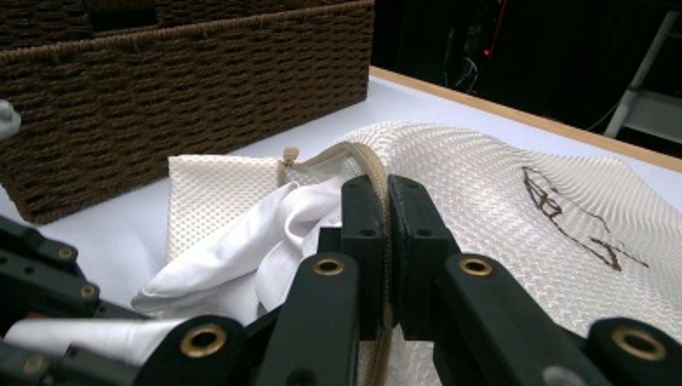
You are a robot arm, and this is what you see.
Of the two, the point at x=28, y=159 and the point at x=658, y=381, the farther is the point at x=28, y=159.
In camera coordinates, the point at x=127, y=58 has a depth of 27.7cm.
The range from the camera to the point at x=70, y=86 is 26.2cm.
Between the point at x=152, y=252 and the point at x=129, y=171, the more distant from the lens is the point at x=129, y=171.
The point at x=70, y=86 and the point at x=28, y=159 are 5.8cm apart.
